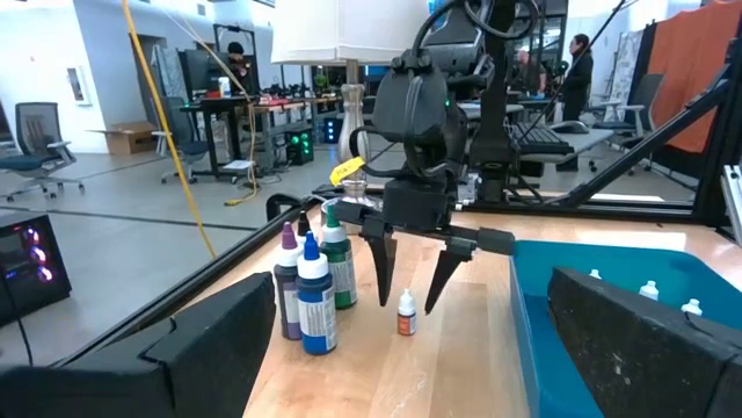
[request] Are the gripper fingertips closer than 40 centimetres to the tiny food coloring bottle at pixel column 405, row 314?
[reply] Yes.
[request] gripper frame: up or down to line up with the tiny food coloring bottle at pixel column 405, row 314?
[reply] Down.
